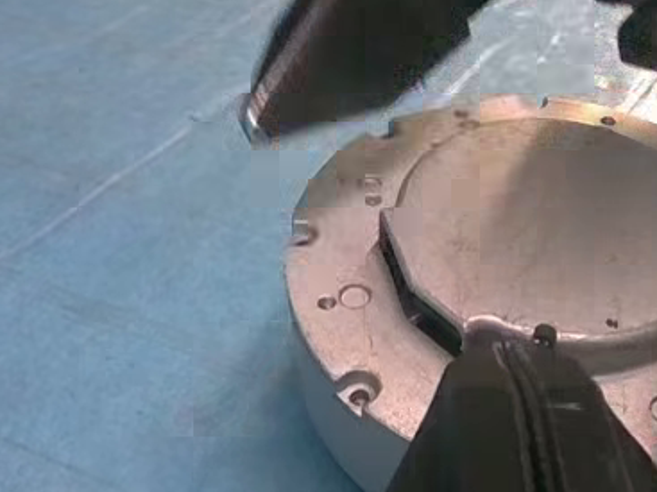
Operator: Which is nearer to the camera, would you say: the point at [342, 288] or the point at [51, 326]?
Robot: the point at [342, 288]
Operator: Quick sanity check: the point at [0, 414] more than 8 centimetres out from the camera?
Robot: yes
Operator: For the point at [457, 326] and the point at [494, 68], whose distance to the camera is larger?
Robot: the point at [494, 68]
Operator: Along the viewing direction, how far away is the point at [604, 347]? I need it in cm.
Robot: 10.0 centimetres
